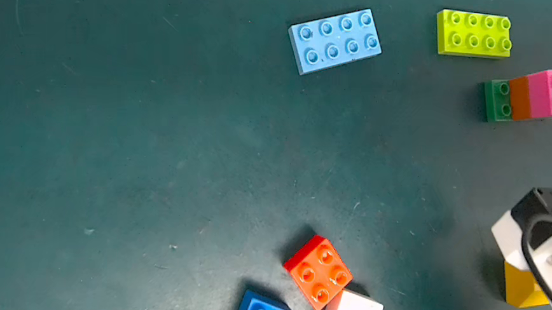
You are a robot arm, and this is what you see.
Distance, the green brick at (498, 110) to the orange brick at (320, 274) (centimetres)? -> The distance is about 18.4 centimeters.
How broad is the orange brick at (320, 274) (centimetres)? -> Around 3.2 centimeters, I'd say.
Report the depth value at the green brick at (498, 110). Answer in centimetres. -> About 33.4 centimeters from the camera.
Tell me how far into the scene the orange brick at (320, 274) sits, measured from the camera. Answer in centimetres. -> Somewhere near 27.4 centimeters.
